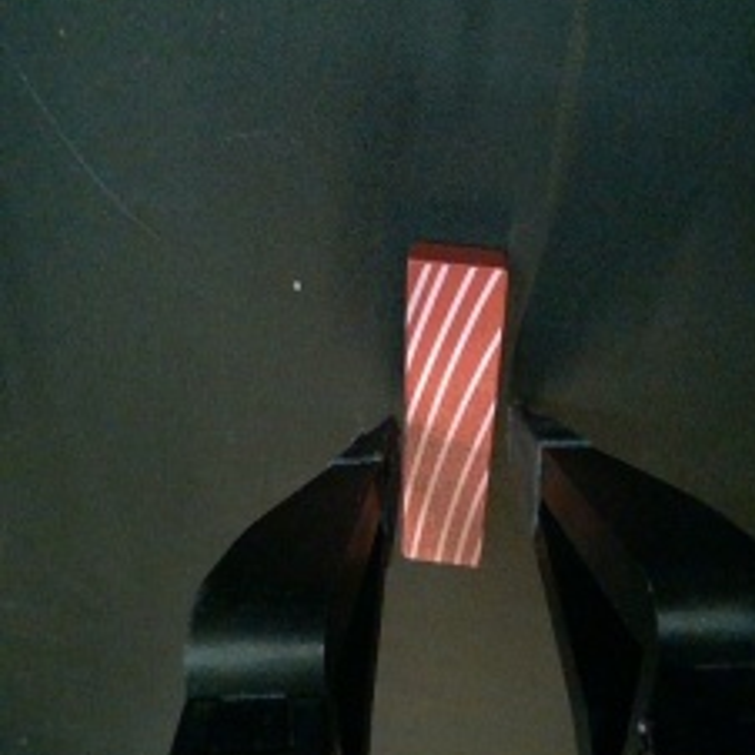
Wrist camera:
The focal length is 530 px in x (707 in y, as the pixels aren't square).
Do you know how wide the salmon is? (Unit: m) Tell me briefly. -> It's about 0.022 meters across.
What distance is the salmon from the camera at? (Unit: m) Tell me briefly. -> I'd estimate 0.126 meters.
